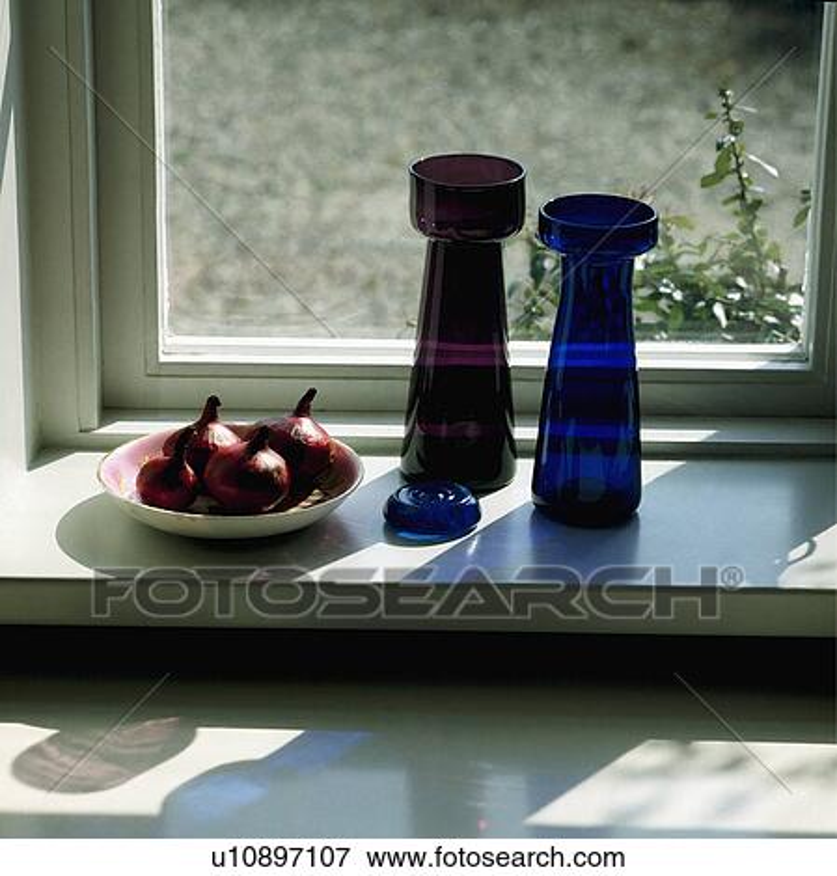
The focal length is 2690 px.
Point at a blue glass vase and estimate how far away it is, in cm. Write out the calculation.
Position in the image: (591, 362)
Edges: (584, 522), (599, 194)
Apparent size = √((599 − 584)² + (522 − 194)²) = 328 px
True size ≈ 20.6 cm
Depth = focal length × true size ÷ apparent size = 2690 × 20.6 ÷ 328 = 168.9 cm
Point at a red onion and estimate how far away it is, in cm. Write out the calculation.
Position in the image: (301, 438)
Edges: (293, 410), (314, 476)
Apparent size = √((314 − 293)² + (476 − 410)²) = 69 px
True size ≈ 4.3 cm
Depth = focal length × true size ÷ apparent size = 2690 × 4.3 ÷ 69 = 167.6 cm
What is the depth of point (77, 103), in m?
1.73
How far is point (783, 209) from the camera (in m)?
1.82
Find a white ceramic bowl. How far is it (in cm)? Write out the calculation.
Position in the image: (209, 517)
Edges: (105, 491), (343, 500)
Apparent size = √((343 − 105)² + (500 − 491)²) = 238 px
True size ≈ 14.9 cm
Depth = focal length × true size ÷ apparent size = 2690 × 14.9 ÷ 238 = 168.4 cm
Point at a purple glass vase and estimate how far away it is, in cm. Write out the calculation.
Position in the image: (465, 319)
Edges: (457, 479), (468, 155)
Apparent size = √((468 − 457)² + (479 − 155)²) = 324 px
True size ≈ 20.8 cm
Depth = focal length × true size ÷ apparent size = 2690 × 20.8 ÷ 324 = 172.7 cm
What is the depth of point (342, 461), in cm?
172.4
